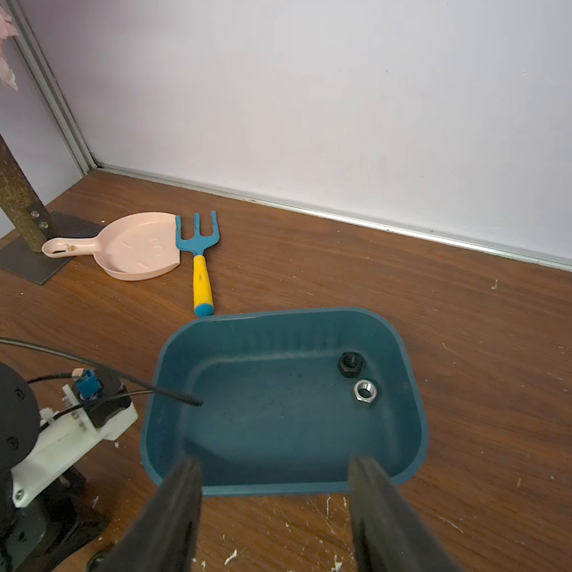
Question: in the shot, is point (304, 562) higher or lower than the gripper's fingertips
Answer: In the shot, point (304, 562) appears lower than the gripper's fingertips.

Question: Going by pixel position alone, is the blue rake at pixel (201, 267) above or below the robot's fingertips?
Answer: In the camera image, the blue rake at pixel (201, 267) is above the robot's fingertips.

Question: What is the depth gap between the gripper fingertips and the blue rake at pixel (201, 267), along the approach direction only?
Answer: Counting only the direction the gripper points, the blue rake at pixel (201, 267) is ahead of the jaw tips by 40.5 cm.

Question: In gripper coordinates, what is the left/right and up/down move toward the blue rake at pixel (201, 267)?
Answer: In the gripper's own frame, pointing the fingers straight at the blue rake at pixel (201, 267) calls for a shift of 9.8 cm to the left and 11.2 cm down.

